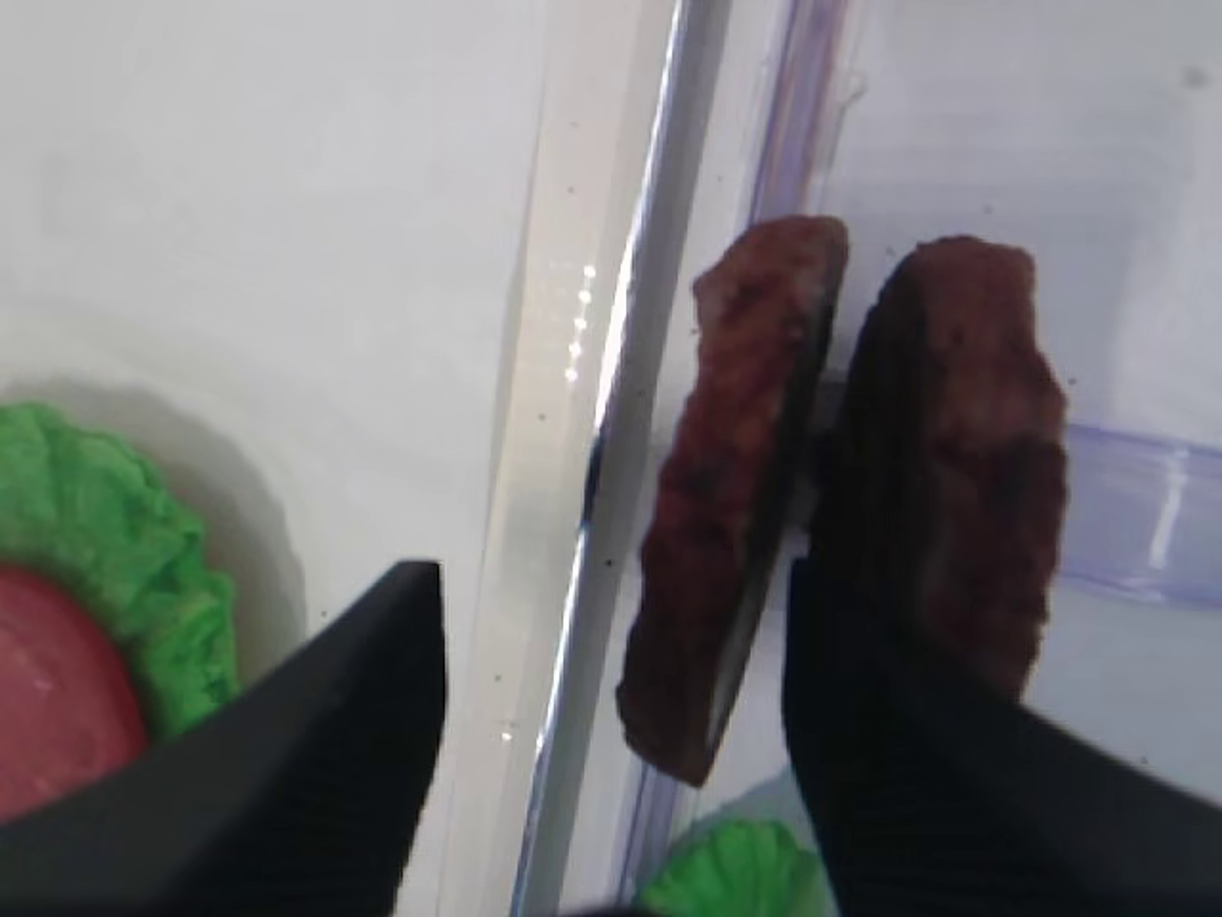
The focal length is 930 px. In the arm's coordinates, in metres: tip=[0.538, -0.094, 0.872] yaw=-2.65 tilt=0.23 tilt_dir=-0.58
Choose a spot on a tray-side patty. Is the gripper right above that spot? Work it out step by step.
Tray-side patty: pixel (737, 497)
Spot straight below the gripper: (613, 620)
Gap right in the picture: about 0.016 m
Gap up in the picture: about 0.019 m
Picture right, in the arm's axes = (cos(yaw), sin(yaw)) = (cos(-2.65), sin(-2.65)) = (-0.882, -0.472)
Picture up, in the arm's axes = (-sin(yaw), cos(yaw)) = (0.472, -0.882)
Move = gap right * picture right + gap up * picture up = 0.016 * (-0.882, -0.472) + 0.019 * (0.472, -0.882) = (-0.005, -0.024) m
New position = tip + move = (0.538, -0.094) + (-0.005, -0.024) = (0.533, -0.118) m
Length of the move = sqrt((-0.005)^2 + (-0.024)^2) = 0.025 m
Lined up (within 0.02 m)? 0.025 >= 0.02, so no
